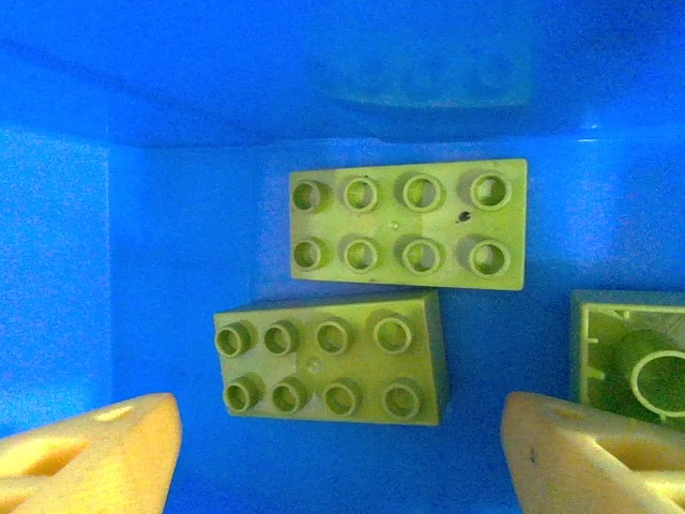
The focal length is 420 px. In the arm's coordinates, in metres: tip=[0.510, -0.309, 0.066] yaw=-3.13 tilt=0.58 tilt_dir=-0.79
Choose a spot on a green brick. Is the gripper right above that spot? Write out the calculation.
Green brick: at (626, 332)
Where the gripper would land: (367, 391)
Offset right in the image ≈ 0.056 m
Offset up in the image ≈ 0.020 m
Image right, in the arm's axes = (cos(yaw), sin(yaw)) = (cos(-3.13), sin(-3.13)) = (-1.000, -0.012)
Image up, in the arm's axes = (-sin(yaw), cos(yaw)) = (0.012, -1.000)
Move = offset right × image right + offset up × image up = 0.056 × (-1.000, -0.012) + 0.020 × (0.012, -1.000) = (-0.056, -0.021) m
Goal = tip + move = (0.510, -0.309) + (-0.056, -0.021) = (0.454, -0.330) m
Length of the move = √((-0.056)² + (-0.021)²) = 0.060 m
Lined up (within 0.02 m)? 0.060 ≥ 0.02, so no
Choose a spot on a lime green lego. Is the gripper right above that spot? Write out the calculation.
Lime green lego: at (350, 359)
Where the gripper would land: (367, 391)
Offset right in the image ≈ -0.005 m
Offset up in the image ≈ 0.008 m
Image right, in the arm's axes = (cos(yaw), sin(yaw)) = (cos(-3.13), sin(-3.13)) = (-1.000, -0.012)
Image up, in the arm's axes = (-sin(yaw), cos(yaw)) = (0.012, -1.000)
Move = offset right × image right + offset up × image up = -0.005 × (-1.000, -0.012) + 0.008 × (0.012, -1.000) = (0.005, -0.008) m
Goal = tip + move = (0.510, -0.309) + (0.005, -0.008) = (0.515, -0.317) m
Length of the move = √(0.005² + (-0.008)²) = 0.009 m
Lined up (within 0.02 m)? 0.009 < 0.02, so yes
